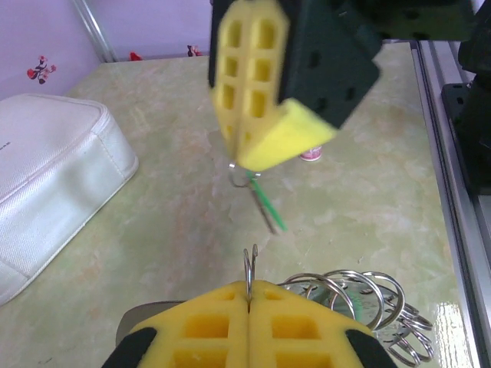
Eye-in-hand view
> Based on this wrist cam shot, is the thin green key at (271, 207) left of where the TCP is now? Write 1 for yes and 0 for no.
0
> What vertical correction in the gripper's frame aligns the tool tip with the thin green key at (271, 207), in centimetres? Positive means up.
-11.5
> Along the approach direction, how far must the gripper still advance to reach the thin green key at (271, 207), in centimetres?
21.3
